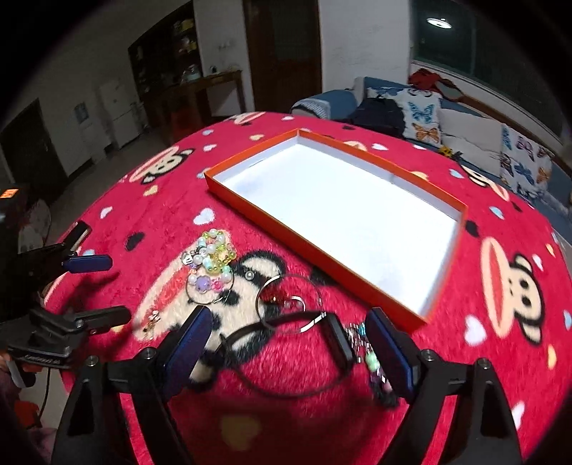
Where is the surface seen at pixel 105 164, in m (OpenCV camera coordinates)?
(-3.107, -1.432, 2.609)

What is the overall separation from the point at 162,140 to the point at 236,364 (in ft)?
11.879

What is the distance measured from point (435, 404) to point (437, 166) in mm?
417

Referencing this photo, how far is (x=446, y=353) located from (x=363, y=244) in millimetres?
135

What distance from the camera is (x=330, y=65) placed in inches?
57.30

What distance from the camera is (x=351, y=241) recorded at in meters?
0.216

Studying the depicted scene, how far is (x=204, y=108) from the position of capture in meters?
2.467

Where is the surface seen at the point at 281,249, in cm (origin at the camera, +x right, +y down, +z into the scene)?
(-0.5, 0.2, 21.5)

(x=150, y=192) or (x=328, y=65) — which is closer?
(x=150, y=192)

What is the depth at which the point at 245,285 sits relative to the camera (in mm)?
190

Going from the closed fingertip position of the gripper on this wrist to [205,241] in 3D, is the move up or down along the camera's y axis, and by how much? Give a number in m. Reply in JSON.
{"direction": "up", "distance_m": 0.043}

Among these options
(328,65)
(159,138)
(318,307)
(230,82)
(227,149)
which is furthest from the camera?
(159,138)

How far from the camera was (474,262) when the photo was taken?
188 millimetres

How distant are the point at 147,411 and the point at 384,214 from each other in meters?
0.267

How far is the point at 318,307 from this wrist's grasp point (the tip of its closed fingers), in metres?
0.053

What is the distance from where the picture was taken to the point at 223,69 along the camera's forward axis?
1.923m

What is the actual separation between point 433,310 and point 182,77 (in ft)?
9.764

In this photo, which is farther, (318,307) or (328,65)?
(328,65)

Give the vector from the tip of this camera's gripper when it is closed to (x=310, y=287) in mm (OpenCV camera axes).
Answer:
(19, -2, 57)

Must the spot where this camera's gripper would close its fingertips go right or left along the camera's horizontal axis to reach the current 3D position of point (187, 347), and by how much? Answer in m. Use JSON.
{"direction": "left", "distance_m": 0.044}

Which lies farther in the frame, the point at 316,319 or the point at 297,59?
the point at 297,59

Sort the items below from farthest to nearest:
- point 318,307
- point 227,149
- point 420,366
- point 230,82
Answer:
point 230,82, point 227,149, point 318,307, point 420,366

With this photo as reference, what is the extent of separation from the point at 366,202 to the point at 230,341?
21.4cm

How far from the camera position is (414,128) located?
1.181 m

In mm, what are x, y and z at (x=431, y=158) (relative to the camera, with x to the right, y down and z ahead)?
(288, -177, 344)

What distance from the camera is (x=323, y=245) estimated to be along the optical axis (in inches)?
8.48

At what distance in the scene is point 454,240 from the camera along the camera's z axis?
197mm
